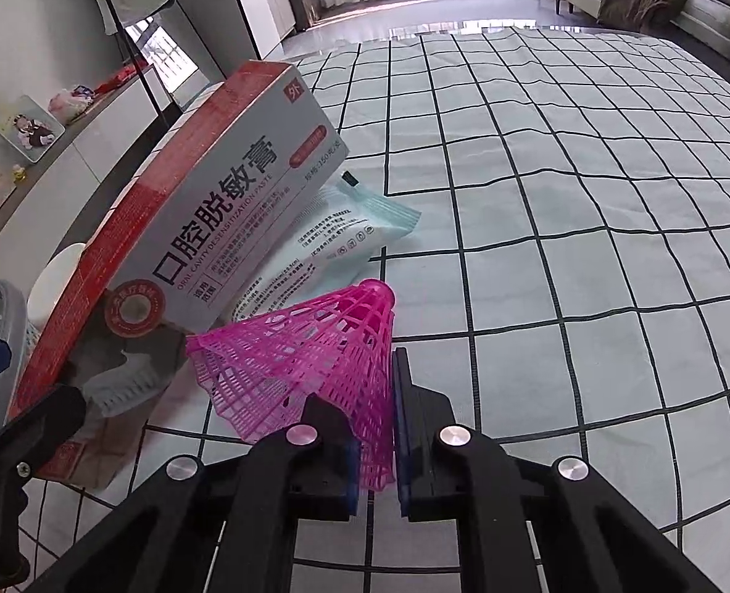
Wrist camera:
Q: Do you have the long red-and-grey cardboard toothpaste box in sight?
A: yes
Q: Give a pixel on the pale blue-and-white sealed wipe packet, and its distance along the optical axis in mm.
A: column 323, row 240, 158 millimeters
Q: Please report the distance between the lens and the point at column 489, row 53.
A: 322 millimeters
